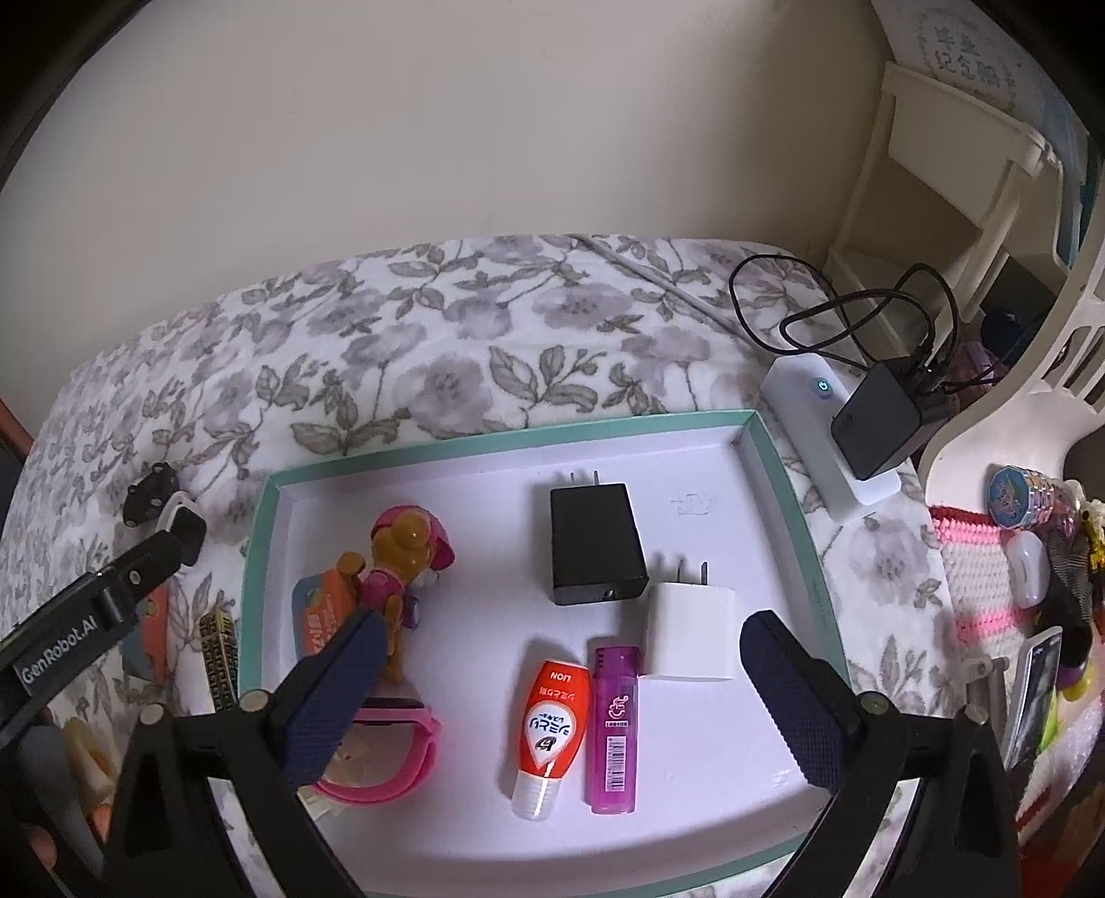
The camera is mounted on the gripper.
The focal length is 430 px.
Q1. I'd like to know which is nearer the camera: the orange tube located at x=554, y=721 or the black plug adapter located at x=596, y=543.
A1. the orange tube

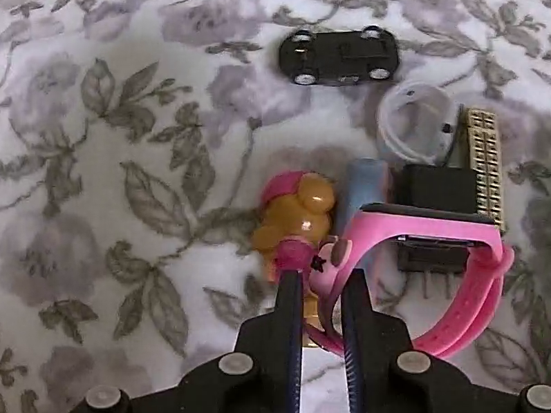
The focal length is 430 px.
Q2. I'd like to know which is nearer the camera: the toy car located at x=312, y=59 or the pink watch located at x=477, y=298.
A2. the pink watch

